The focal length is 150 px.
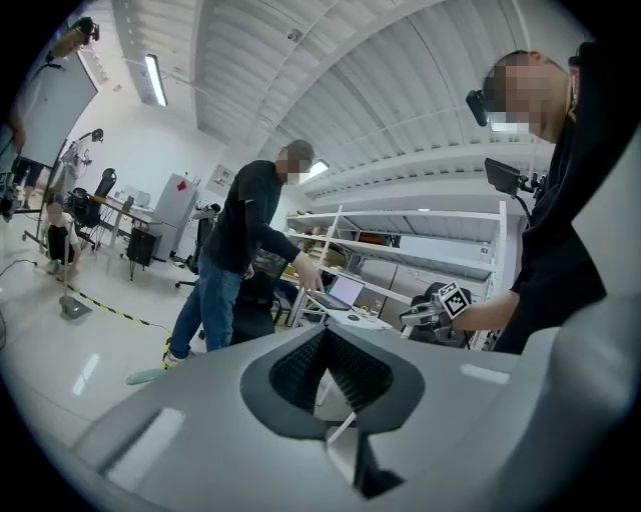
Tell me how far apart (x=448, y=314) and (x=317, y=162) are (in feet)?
8.023

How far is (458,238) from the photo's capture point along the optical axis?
1412 mm

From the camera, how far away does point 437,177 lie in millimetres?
1802

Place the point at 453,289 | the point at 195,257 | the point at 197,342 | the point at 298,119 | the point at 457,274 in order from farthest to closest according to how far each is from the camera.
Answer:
1. the point at 298,119
2. the point at 195,257
3. the point at 457,274
4. the point at 197,342
5. the point at 453,289

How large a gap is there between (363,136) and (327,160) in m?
0.985

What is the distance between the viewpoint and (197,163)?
2.284 metres

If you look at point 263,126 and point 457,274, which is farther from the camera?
point 263,126

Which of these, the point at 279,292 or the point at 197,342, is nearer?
the point at 197,342

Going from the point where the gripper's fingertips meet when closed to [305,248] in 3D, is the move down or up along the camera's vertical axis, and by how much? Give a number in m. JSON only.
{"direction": "up", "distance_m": 0.163}

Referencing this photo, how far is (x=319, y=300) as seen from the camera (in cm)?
120.7

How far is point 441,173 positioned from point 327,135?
1.843 m

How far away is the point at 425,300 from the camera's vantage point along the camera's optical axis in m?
1.028

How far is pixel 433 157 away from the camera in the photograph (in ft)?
4.772

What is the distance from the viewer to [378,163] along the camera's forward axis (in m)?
2.147

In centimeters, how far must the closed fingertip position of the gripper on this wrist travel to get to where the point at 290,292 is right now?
286.9

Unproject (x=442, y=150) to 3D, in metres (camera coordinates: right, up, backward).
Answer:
(1.489, 1.301, -1.365)

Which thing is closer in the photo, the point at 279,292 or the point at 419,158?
the point at 419,158

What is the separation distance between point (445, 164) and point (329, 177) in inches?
88.36

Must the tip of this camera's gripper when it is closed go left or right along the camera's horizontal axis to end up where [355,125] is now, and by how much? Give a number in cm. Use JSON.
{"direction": "right", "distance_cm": 43.0}

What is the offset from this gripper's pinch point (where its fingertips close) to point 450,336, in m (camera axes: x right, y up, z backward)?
(0.365, -0.187, -0.221)

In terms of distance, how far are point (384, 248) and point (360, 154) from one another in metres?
1.667

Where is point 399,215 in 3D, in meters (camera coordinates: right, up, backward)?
(0.854, 0.437, -1.556)

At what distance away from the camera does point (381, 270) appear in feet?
10.800

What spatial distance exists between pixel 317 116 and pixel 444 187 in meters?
2.041

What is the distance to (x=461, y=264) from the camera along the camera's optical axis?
99.0 cm

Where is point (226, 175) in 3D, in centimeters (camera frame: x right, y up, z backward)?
(-199.4, 165.3, -263.8)

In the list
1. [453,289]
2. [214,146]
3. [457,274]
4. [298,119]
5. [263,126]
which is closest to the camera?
[453,289]
